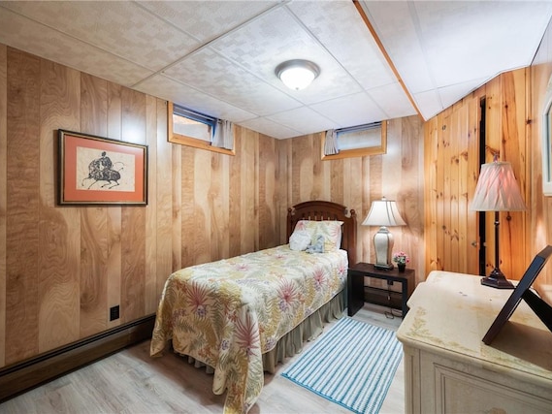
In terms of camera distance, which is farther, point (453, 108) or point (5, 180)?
point (453, 108)

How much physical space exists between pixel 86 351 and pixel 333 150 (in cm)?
341

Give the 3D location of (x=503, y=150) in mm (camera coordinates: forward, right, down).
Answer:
(1694, 1641, -406)

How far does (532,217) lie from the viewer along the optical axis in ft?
4.73

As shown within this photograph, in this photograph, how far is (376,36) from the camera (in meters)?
1.39

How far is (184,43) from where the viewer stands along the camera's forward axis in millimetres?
1731

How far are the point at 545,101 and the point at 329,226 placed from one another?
236cm

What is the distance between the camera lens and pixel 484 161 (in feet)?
6.27

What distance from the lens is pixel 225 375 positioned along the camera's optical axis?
1.69 meters

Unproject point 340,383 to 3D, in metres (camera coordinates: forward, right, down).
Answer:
(1.79, 0.48, 1.29)

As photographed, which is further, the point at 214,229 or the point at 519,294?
the point at 214,229

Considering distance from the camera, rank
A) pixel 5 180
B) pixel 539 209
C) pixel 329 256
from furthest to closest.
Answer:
pixel 329 256, pixel 5 180, pixel 539 209

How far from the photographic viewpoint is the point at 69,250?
210 cm

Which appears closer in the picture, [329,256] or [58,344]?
[58,344]

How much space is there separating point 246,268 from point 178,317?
2.22 feet

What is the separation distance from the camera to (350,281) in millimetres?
2892

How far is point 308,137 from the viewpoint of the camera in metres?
3.82

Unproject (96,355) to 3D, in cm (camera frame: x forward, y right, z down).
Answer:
(218, -149, 124)

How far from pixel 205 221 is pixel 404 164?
8.35 feet

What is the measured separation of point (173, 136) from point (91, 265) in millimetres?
1461

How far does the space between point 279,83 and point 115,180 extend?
173 cm

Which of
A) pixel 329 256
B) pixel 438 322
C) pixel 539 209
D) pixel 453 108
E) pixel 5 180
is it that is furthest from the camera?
pixel 329 256

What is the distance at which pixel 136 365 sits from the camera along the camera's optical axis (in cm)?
211
